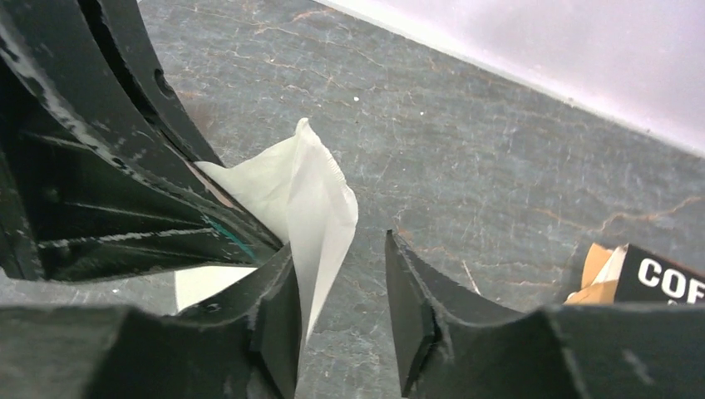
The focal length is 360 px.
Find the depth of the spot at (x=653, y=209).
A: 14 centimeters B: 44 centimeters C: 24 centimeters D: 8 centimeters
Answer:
B
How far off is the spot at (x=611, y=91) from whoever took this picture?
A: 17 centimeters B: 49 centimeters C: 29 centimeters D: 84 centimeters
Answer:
B
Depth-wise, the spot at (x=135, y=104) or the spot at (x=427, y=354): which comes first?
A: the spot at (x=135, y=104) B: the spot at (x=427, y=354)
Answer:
B
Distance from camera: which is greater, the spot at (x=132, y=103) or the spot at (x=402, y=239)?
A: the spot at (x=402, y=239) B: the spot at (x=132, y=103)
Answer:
A
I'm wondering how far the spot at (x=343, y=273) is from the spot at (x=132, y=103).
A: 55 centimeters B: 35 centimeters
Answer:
B
